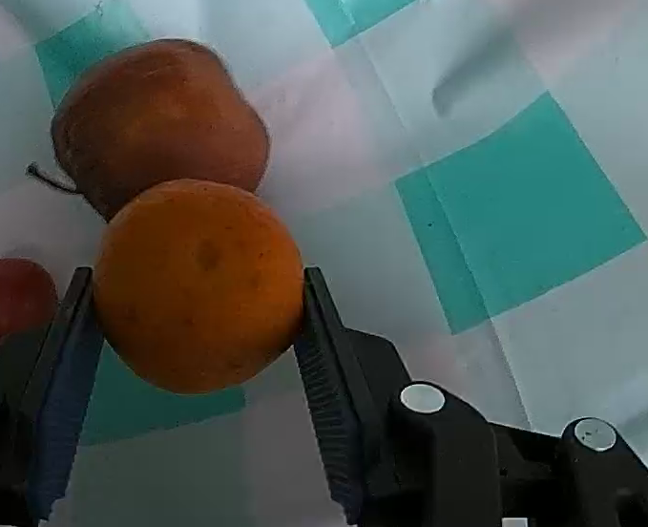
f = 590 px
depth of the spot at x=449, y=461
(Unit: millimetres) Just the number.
75
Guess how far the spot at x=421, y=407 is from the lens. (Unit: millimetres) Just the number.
85
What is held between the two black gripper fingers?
It is a round orange fruit that looks like an orange.
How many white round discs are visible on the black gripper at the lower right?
Two discs.
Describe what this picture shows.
A black gripper holds an orange over a creased white and teal checked cloth, with a reddish-brown fruit with a stem behind it and part of a red round object at the left edge.
